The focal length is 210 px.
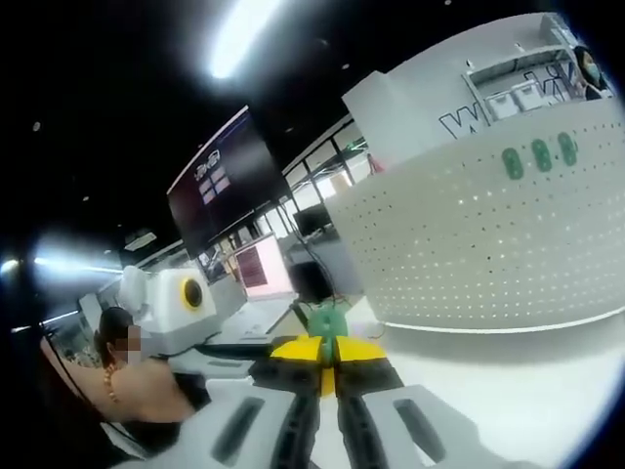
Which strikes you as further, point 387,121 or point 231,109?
point 387,121

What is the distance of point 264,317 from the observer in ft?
2.215

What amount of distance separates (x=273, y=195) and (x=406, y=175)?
0.395 m

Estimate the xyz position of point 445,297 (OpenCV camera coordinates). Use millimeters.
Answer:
(240, 115, 350)

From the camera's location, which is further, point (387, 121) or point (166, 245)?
point (166, 245)

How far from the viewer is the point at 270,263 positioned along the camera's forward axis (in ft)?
2.494

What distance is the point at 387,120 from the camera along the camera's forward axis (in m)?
2.412

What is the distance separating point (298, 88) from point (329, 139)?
1.941 m

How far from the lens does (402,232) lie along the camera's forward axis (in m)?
0.368

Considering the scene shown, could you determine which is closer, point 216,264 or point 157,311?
point 157,311

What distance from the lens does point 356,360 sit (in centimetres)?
7.7

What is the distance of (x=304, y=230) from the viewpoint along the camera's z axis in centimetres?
302.4

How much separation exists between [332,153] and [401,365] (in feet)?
14.438

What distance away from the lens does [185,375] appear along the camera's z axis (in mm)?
93

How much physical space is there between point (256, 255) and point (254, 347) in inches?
27.46

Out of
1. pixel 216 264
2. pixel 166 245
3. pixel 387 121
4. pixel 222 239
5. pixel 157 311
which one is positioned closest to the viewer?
pixel 157 311

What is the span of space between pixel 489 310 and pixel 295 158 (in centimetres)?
522.9

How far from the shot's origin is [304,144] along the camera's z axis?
4185 millimetres

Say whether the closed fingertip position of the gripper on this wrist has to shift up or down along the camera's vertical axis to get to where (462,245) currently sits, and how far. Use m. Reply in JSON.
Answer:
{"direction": "up", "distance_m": 0.045}

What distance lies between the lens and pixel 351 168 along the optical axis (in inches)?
159.40

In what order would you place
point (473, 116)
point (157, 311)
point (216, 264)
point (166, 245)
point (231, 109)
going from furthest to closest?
point (166, 245) > point (216, 264) > point (231, 109) > point (473, 116) > point (157, 311)

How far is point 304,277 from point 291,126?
2.558 m

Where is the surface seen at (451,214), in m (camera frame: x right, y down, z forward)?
(0.202, -0.040, 0.284)

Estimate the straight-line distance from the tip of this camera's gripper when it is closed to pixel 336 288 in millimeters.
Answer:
2751

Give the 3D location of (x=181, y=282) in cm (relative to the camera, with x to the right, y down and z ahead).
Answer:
(-11.1, 3.3, 12.9)

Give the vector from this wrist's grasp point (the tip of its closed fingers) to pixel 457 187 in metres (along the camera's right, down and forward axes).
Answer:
(0.189, -0.135, 0.131)

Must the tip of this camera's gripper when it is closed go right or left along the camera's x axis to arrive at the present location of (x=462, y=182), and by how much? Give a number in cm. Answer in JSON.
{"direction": "right", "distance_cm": 19.3}
